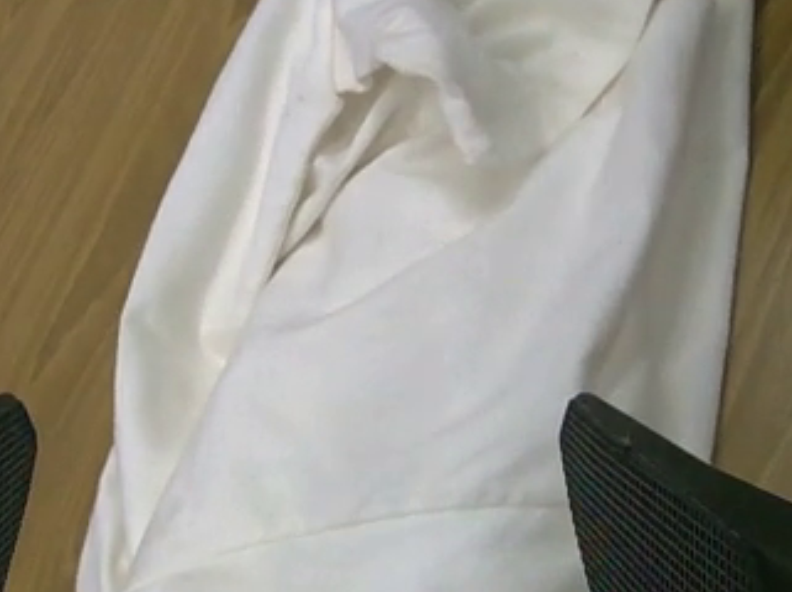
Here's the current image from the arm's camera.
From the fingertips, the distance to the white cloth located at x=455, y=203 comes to 0.175m.
